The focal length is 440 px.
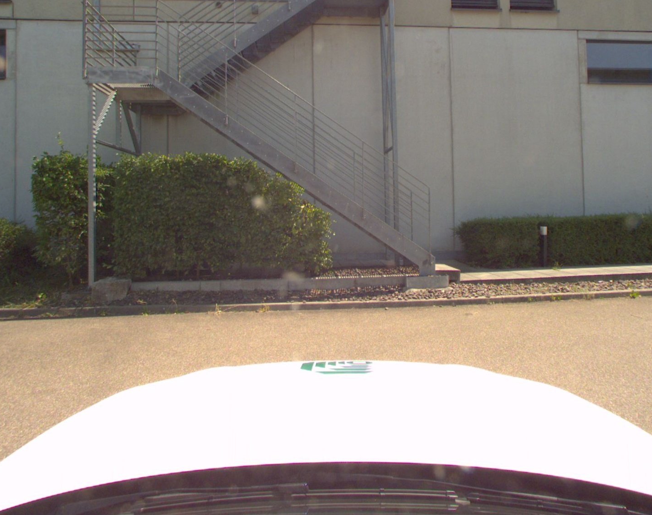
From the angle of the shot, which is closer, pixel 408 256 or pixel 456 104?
pixel 408 256

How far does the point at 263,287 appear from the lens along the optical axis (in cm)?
675

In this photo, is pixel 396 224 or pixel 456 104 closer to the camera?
pixel 396 224

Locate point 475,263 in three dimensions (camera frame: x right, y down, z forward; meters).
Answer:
(2.80, 0.09, 8.37)

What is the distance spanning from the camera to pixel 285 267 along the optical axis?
23.0ft

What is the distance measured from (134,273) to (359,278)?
3.34 metres

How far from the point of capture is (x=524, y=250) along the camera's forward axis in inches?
329

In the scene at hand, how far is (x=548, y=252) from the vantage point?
826 cm

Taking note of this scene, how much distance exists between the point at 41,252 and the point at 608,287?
935 centimetres

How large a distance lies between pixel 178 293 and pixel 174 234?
98 cm

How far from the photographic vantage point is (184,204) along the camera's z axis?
6435 millimetres

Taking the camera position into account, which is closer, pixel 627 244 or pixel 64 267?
pixel 64 267

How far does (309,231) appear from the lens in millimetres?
6703

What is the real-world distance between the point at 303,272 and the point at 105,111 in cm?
403

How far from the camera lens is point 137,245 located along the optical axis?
647cm

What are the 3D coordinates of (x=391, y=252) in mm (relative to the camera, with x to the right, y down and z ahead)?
(1344, -122, 9093)

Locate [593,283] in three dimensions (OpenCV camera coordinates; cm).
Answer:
(420, 38, 701)

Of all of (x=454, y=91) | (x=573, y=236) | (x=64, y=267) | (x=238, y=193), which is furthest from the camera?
(x=454, y=91)

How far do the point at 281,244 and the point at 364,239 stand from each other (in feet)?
9.05

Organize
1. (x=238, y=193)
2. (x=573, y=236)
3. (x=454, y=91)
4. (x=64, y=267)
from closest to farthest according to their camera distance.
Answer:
(x=238, y=193) → (x=64, y=267) → (x=573, y=236) → (x=454, y=91)

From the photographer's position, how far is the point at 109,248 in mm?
7976

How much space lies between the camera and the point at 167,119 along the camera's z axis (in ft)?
27.8

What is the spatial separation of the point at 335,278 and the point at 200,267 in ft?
7.62
